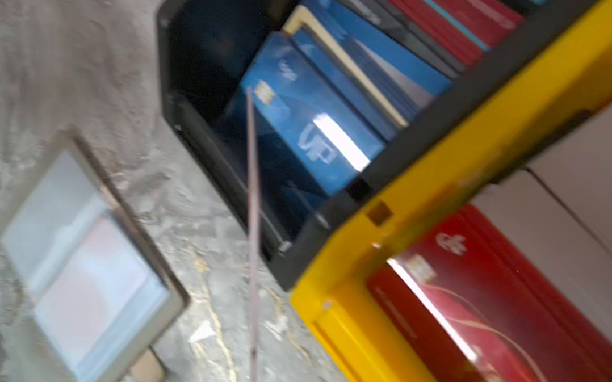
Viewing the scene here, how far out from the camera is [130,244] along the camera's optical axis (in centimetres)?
23.0

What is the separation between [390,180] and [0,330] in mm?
322

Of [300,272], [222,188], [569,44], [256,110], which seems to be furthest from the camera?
[256,110]

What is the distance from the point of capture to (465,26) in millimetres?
187

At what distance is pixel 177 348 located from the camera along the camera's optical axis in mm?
225

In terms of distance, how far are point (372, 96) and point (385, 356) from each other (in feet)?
0.365

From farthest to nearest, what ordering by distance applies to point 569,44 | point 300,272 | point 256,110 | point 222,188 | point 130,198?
point 130,198, point 256,110, point 222,188, point 300,272, point 569,44

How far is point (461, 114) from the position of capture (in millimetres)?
127

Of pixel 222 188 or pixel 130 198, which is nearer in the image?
pixel 222 188

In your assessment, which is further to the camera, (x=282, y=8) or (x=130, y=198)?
(x=130, y=198)

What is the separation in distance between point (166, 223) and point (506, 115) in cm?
19.3

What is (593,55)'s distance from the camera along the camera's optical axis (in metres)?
0.120

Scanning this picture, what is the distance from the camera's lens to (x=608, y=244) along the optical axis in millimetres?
165

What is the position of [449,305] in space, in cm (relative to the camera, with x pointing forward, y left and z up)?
(17.8, -6.2, -4.8)

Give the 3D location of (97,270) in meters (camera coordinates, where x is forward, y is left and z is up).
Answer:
(0.234, 0.140, -0.050)

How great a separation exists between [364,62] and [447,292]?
4.25 inches

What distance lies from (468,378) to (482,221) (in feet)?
0.214

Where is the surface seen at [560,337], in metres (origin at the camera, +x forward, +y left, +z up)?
(0.165, -0.098, -0.055)

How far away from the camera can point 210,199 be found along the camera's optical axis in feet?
0.762

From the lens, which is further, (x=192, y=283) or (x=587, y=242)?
(x=192, y=283)

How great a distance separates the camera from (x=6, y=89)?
0.296 metres

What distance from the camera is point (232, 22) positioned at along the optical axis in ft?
0.616
